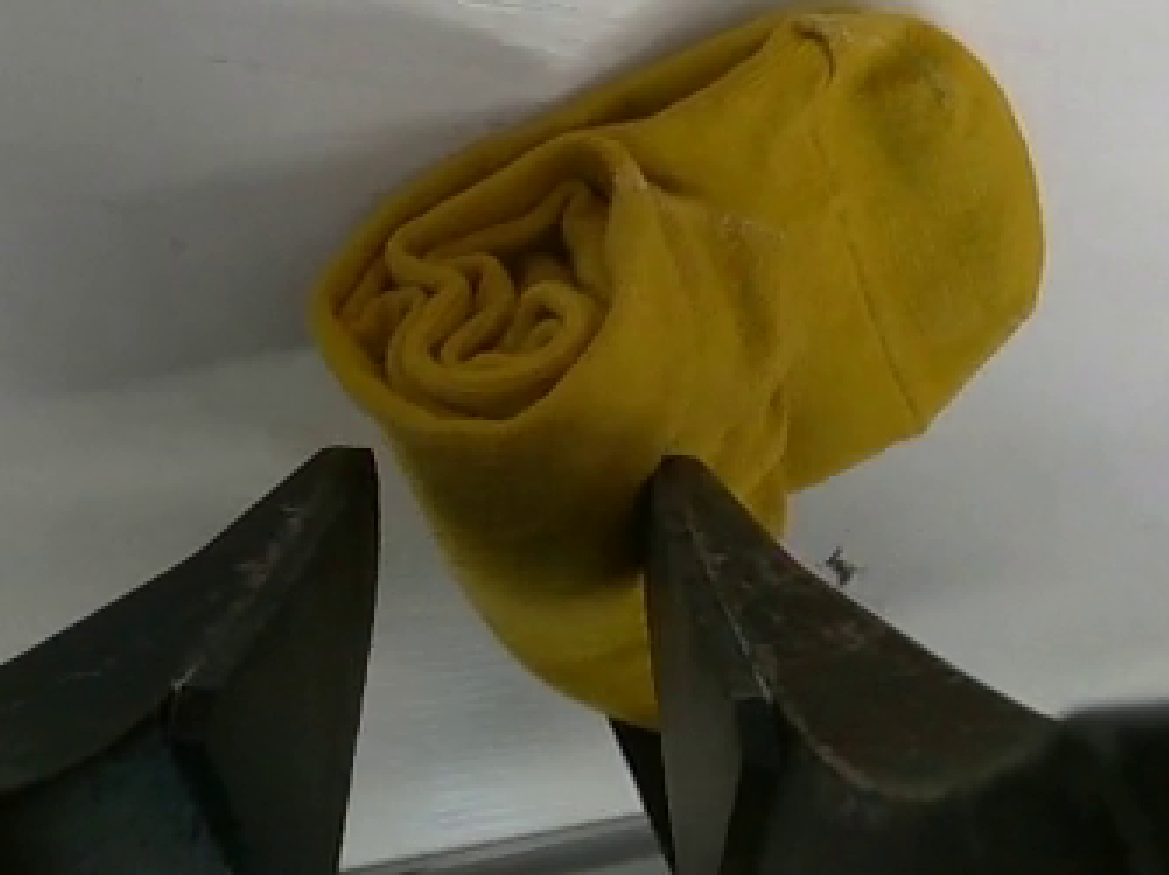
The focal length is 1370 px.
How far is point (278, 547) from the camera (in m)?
0.11
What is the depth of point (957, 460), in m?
0.24
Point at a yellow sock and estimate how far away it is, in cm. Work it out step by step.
Pixel: (747, 257)
Edge pixels: (446, 542), (921, 24)
Apparent span = sqrt((921 - 446)^2 + (542 - 24)^2) = 703 px
Physical span ≈ 8.2 cm
Distance = focal length * physical span / apparent span = 1370 * 8.2 / 703 = 16.0 cm
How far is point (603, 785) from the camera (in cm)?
26.5
